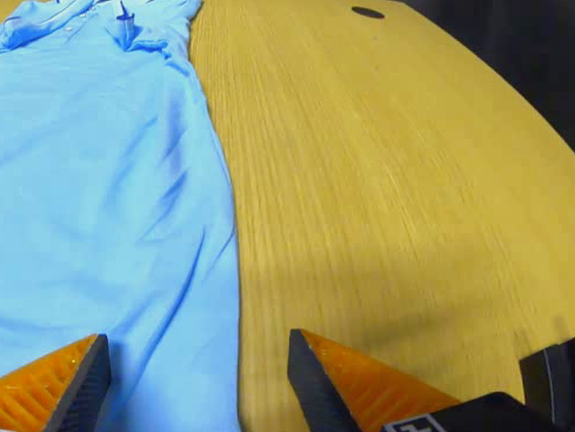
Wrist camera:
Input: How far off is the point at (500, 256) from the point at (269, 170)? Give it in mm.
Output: 165 millimetres
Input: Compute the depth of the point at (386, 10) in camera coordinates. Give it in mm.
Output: 547 millimetres
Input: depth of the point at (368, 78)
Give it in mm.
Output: 337 millimetres
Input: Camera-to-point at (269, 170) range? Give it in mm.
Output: 226 millimetres
